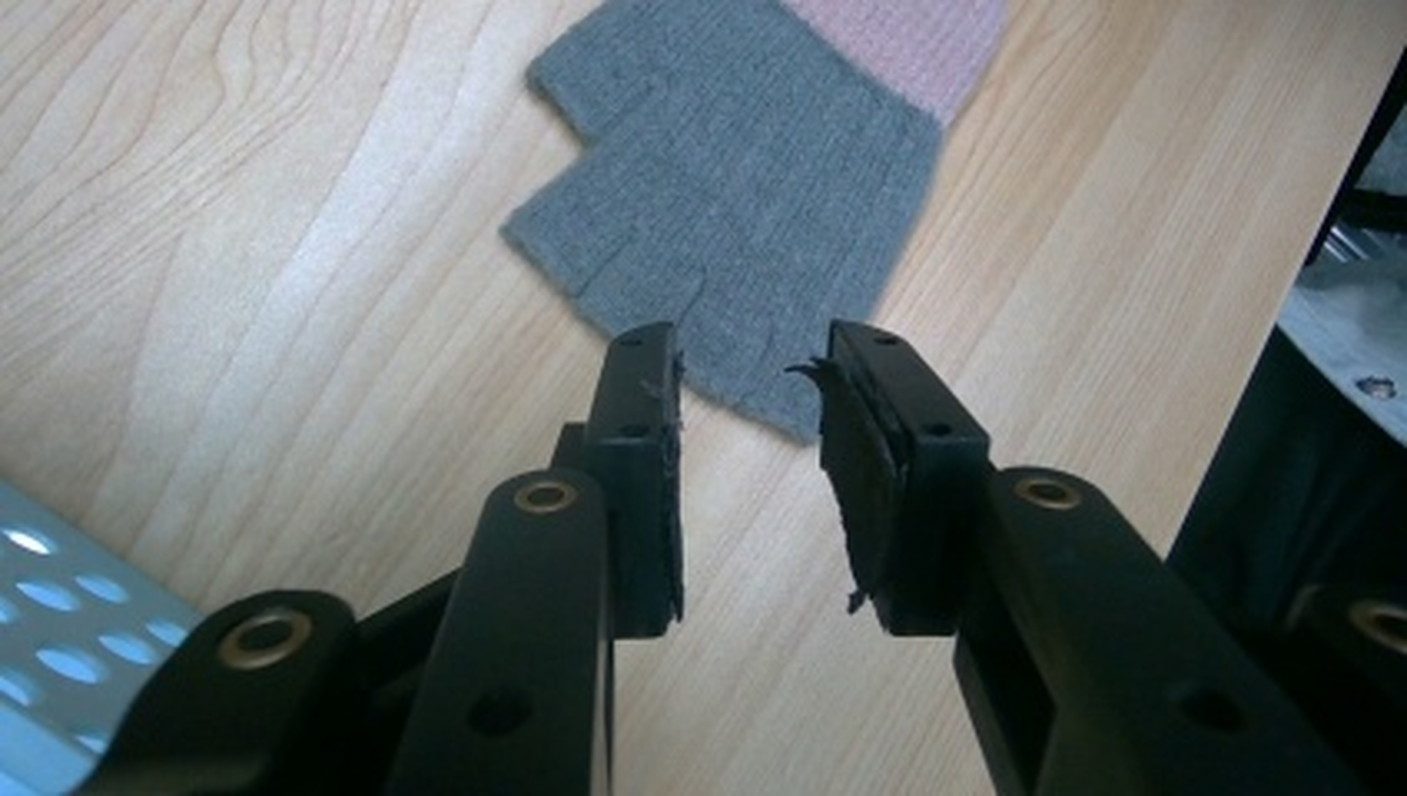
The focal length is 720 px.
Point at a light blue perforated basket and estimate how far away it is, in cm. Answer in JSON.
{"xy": [94, 621], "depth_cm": 11.8}
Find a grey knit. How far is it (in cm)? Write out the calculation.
Position in the image: (725, 223)
Endpoints: (572, 119), (887, 267)
Span in pixels = √((887 − 572)² + (267 − 119)²) = 348 px
Physical span ≈ 9.3 cm
Depth = focal length × physical span ÷ span in pixels = 720 × 9.3 ÷ 348 = 19.2 cm
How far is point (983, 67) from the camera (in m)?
0.221
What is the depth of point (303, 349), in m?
0.166
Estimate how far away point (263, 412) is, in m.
0.162
